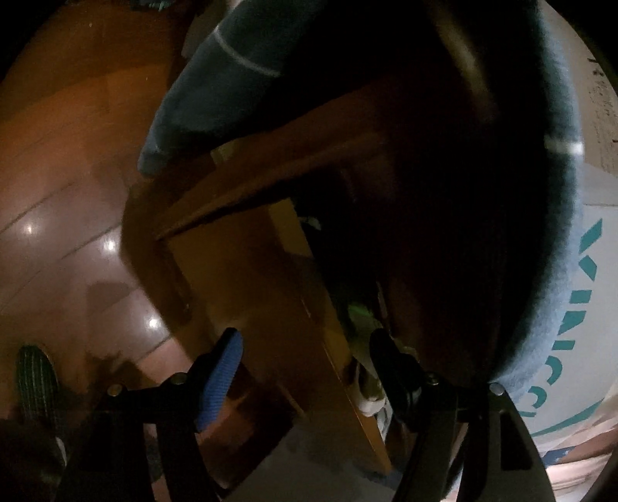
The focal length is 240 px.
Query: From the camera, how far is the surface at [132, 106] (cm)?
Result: I'd estimate 31.5 cm.
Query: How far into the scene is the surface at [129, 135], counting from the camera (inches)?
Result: 12.7 in.
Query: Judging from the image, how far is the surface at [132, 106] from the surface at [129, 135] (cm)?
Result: The distance is about 8.0 cm.
